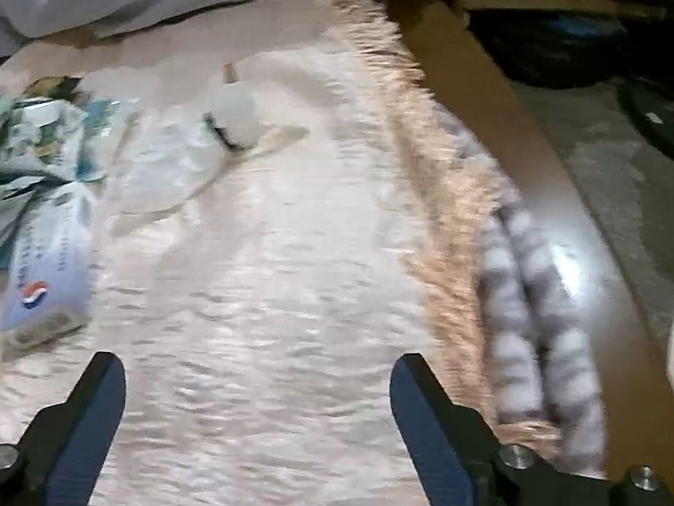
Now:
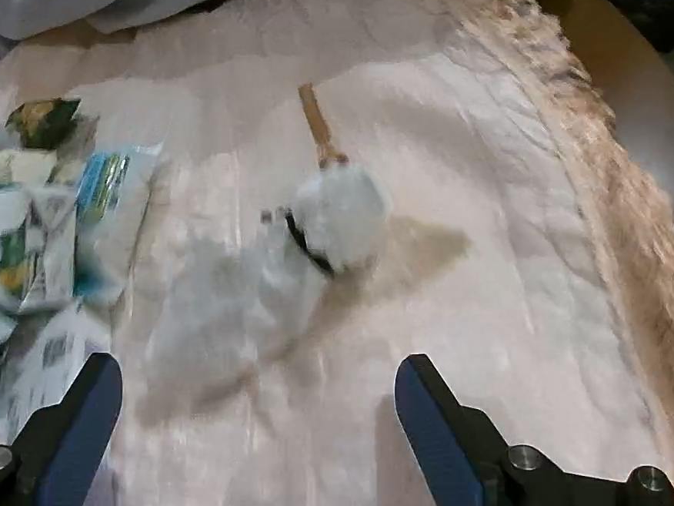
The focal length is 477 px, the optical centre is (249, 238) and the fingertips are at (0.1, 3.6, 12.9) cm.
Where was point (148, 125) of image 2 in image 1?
[128, 93]
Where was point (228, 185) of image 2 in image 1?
[178, 119]
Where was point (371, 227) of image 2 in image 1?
[257, 127]
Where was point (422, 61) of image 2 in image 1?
[300, 50]
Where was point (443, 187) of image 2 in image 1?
[299, 108]
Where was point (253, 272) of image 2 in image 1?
[189, 153]
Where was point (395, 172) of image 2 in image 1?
[274, 102]
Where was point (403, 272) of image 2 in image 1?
[271, 147]
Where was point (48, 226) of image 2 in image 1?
[68, 128]
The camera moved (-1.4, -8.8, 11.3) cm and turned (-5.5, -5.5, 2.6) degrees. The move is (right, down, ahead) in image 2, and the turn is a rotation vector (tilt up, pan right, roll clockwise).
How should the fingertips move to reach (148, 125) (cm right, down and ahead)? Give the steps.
Match in image 1: (128, 93)
Lens distortion: too large to triangulate
Depth by eye ≈ 25.1 cm
Right of the camera ≈ -5.5 cm
Down from the camera ≈ -6.1 cm
From the fingertips = (right, down, depth) − fingertips = (-5.5, -6.1, 25.1) − (0.1, 3.6, 12.9) = (-5.6, -9.7, 12.2) cm
Is that point where the fingertips would close? no
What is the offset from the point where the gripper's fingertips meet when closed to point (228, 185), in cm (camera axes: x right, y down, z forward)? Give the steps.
Match in image 1: (178, 119)
Lens distortion: small
With the camera's turn undone = (178, 119) rotated by (5.5, 5.5, -2.6) degrees = (216, 73)
Parallax in y = 73 − 185 = -112 px
Pixels from centre = 73 − 238 = -165 px
Depth = (focal length × move down − pixels from centre × move ahead) / parallax = (477 × (-8.8) − (-165) × 11.3) / (-112) = (-4197.6 − (-1864.5)) / (-112) = -2333.1 / (-112) = 20.8 cm
Right of the camera = (x − centre x) × depth / focal length = (228 − 249) × 20.8 / 477 = -0.9 cm
Down from the camera = (y − centre y) × depth / focal length = (185 − 238) × 20.8 / 477 = -2.3 cm
From the fingertips = (right, down, depth) − fingertips = (-0.9, -2.3, 20.8) − (0.1, 3.6, 12.9) = (-1.0, -5.9, 7.9) cm
Is that point where the fingertips would close? no
